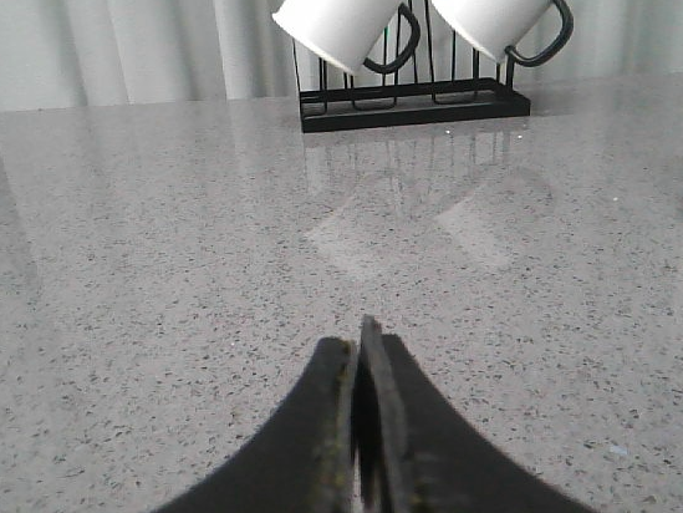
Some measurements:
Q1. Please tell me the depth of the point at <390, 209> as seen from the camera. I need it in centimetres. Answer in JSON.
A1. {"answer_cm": 40.3}

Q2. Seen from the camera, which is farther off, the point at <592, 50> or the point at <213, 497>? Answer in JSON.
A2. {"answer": "point at <592, 50>"}

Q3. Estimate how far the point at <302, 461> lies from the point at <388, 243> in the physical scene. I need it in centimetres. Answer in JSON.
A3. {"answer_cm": 28.6}

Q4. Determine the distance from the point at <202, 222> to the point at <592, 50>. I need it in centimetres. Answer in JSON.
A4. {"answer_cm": 58.6}

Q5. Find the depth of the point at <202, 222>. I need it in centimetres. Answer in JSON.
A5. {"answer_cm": 40.5}

